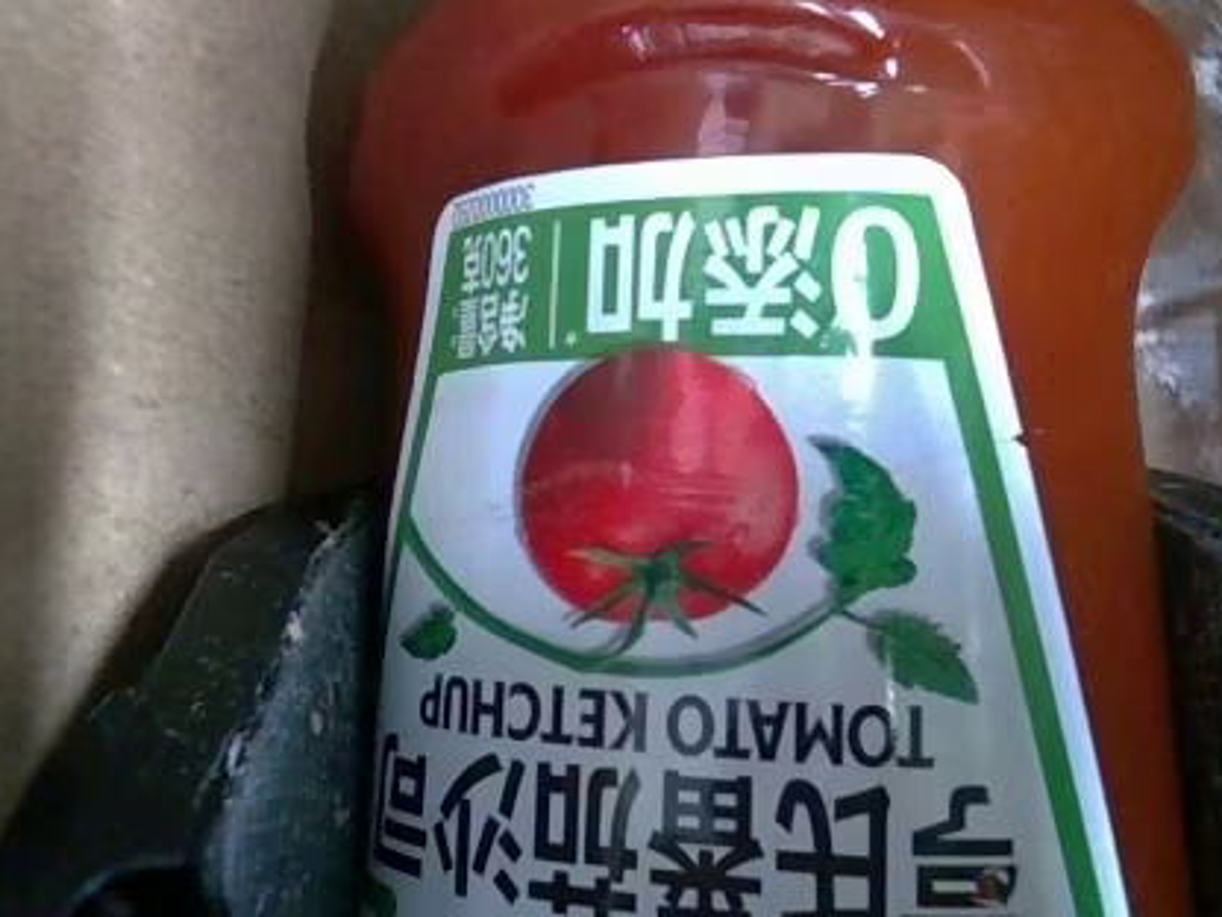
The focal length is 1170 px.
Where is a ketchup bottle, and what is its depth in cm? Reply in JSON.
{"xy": [762, 545], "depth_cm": 6.7}
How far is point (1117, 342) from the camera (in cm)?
7.6
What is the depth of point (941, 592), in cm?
6.7
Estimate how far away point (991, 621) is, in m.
0.067
